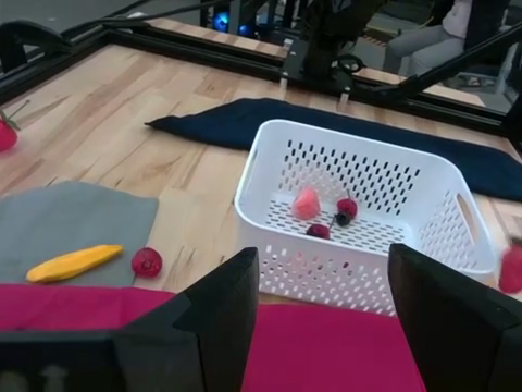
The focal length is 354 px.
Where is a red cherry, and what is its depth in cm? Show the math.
Position in the image: (146, 259)
Edge pixels: (147, 247), (147, 278)
Size in pixels = 278 − 247 = 31 px
Physical size ≈ 2.4 cm
Distance from the camera = focal length × physical size ÷ size in pixels = 354 × 2.4 ÷ 31 = 27.4 cm
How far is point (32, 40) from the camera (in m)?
0.496
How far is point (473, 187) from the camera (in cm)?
46.6
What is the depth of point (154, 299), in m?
0.258
